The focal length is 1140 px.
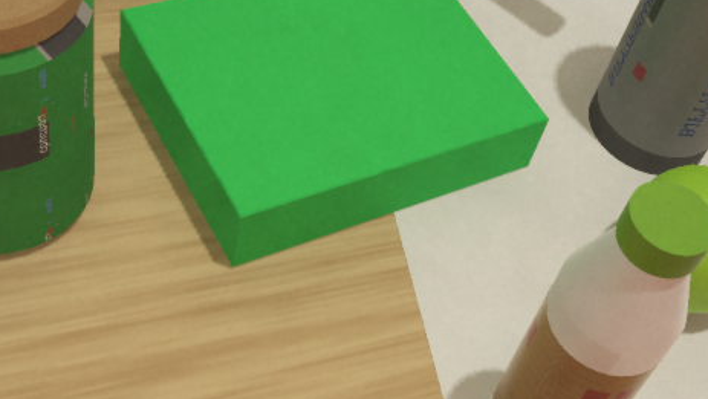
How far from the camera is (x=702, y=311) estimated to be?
50.1cm

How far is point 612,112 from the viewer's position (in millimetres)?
566

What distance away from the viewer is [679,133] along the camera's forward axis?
55.0 cm

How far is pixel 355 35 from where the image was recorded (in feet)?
1.79

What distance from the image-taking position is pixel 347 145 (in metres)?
0.50

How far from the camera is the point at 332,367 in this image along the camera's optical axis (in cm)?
47.7

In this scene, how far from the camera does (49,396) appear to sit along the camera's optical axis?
17.70 inches

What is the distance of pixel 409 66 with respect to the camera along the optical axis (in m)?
0.54

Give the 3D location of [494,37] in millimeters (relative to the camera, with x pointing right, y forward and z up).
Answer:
(76, 618, 88)

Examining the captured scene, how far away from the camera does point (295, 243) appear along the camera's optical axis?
50.8 centimetres
